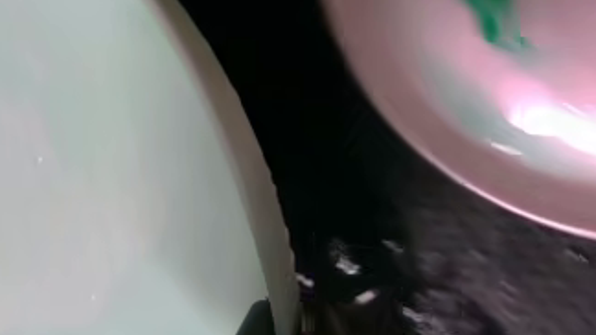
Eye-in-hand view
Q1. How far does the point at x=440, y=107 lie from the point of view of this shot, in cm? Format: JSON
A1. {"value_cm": 19.2}

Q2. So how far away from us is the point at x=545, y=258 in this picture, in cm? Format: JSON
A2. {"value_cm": 19.8}

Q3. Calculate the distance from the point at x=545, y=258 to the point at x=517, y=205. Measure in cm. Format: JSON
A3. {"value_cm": 2.8}

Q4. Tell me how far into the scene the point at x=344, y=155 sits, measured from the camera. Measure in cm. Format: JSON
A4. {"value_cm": 21.6}

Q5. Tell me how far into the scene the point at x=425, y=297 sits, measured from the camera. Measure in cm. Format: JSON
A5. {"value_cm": 21.2}

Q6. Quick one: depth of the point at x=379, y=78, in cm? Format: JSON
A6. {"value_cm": 19.2}

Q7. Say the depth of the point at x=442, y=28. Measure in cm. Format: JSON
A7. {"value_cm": 19.1}

